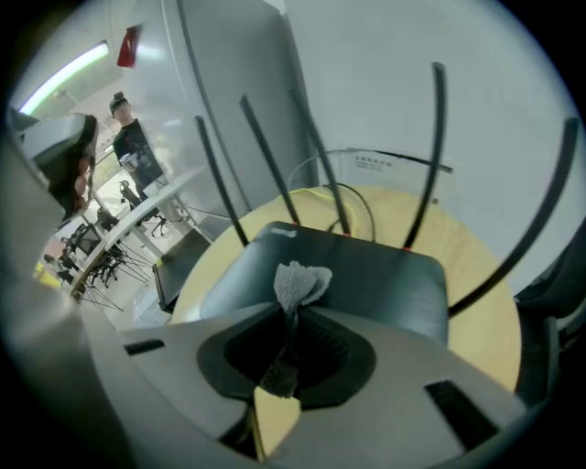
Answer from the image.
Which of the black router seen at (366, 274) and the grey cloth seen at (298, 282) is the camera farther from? The black router.
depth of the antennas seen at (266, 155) 163 mm.
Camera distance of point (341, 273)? 140 mm.
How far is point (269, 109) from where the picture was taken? 393 mm.
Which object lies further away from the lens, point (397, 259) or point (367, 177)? Point (367, 177).
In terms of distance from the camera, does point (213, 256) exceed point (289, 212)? Yes.
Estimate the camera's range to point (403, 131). 238 mm.
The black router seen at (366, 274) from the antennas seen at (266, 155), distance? 185 mm.
